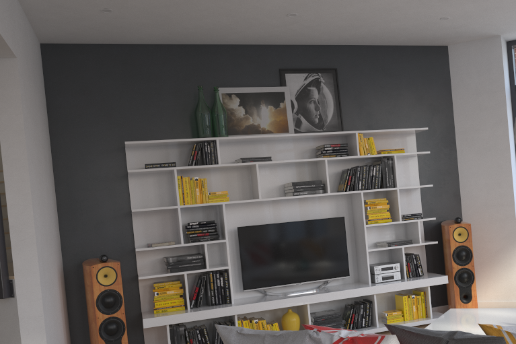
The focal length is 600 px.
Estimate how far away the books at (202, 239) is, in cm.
560.3
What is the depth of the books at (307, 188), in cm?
597.6
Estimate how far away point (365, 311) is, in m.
6.024
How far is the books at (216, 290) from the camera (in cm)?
565.6
